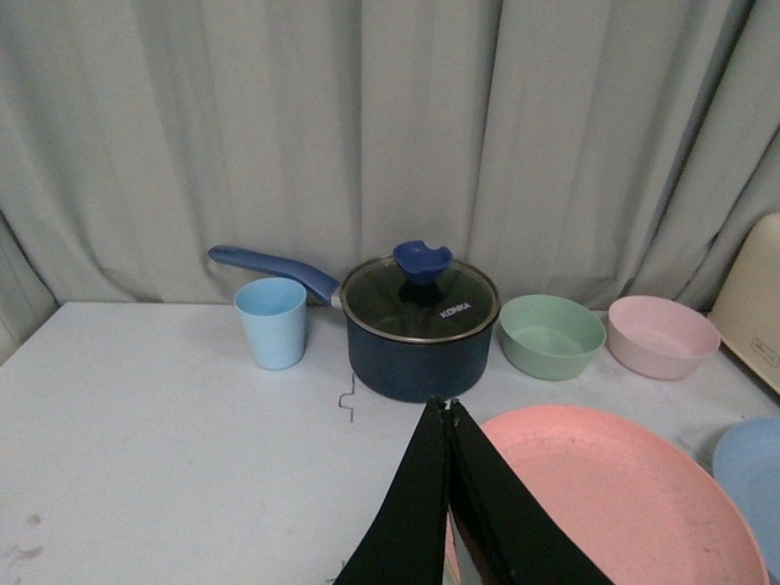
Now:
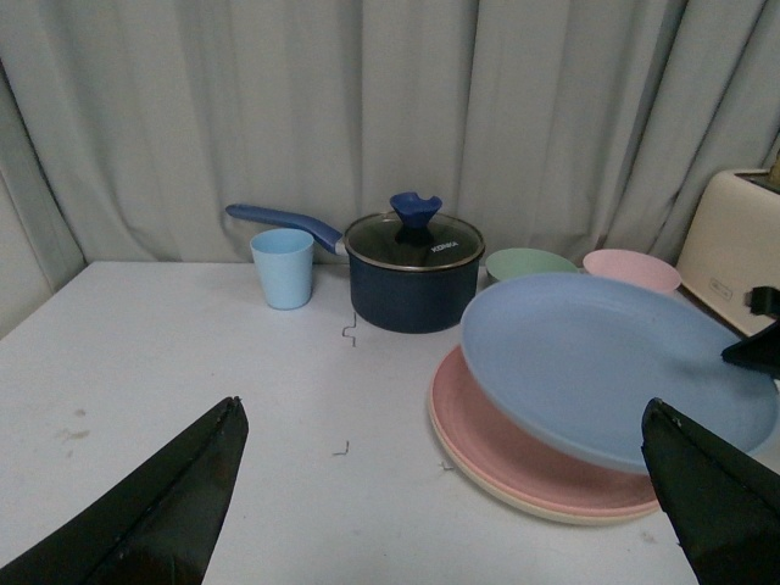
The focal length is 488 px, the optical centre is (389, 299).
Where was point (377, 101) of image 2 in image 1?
[379, 138]
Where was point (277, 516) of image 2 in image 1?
out of view
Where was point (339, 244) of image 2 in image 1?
[335, 297]
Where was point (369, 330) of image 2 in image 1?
[369, 398]
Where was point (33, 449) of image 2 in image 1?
out of view
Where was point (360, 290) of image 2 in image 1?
[358, 355]
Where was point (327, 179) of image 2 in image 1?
[322, 221]
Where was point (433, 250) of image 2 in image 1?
[442, 315]
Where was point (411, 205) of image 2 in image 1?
[417, 258]
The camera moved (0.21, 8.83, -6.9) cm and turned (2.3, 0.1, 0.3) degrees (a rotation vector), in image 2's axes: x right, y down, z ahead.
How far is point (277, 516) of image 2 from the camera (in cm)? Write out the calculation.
Match in image 1: out of view, so can't triangulate
Depth by eye ≈ 36.3 cm
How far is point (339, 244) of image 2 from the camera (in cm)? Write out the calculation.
Match in image 1: (335, 297)
Lens distortion: small
Corrected for the turn = (335, 297) rotated by (-2.3, -0.1, -0.3) degrees = (334, 317)
Shift in y = 317 − 244 = 73 px
Pixels from centre = 317 − 299 = 18 px
Depth = (focal length × move down − pixels from centre × move ahead) / shift = (488 × 8.83 − 18 × (-6.9)) / 73 = (4309.04 − (-124.2)) / 73 = 4433.24 / 73 = 60.7 cm
